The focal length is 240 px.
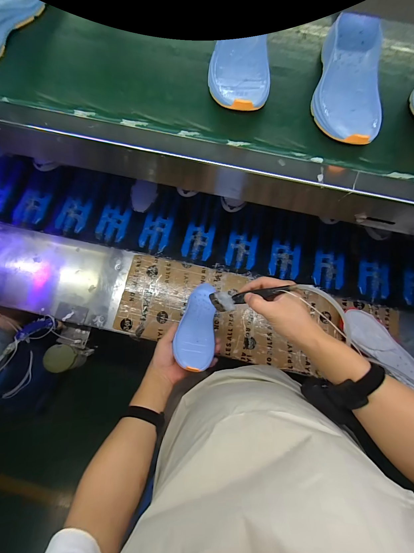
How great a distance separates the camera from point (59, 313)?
654mm

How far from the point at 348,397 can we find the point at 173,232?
24.01 inches

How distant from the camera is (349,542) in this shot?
0.464 feet

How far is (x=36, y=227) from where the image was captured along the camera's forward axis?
2.377ft

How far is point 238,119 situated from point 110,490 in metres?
0.56

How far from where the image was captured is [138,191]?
733 millimetres

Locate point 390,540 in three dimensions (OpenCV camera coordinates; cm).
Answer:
(11.2, 16.2, 14.6)

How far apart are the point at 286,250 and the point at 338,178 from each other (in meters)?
0.37

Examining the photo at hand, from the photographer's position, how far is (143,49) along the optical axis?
1.264 feet

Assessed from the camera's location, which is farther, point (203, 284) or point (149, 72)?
point (203, 284)

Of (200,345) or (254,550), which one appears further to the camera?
(200,345)

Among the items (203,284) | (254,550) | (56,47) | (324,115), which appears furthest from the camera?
(203,284)

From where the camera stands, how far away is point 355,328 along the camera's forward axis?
0.62 metres

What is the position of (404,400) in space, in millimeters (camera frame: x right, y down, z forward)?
(248, 155, 299)

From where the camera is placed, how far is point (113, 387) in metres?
1.02

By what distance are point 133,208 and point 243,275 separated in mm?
399

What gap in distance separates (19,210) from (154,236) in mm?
425

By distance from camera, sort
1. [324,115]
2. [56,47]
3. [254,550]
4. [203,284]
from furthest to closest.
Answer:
[203,284]
[56,47]
[324,115]
[254,550]

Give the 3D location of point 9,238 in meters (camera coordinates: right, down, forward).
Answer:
(-0.576, -0.112, 0.695)

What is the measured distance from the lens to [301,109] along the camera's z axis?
366 mm

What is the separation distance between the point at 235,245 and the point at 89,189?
1.625 ft

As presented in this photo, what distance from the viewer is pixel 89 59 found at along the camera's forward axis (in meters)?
0.38

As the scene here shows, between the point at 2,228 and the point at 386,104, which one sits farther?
the point at 2,228
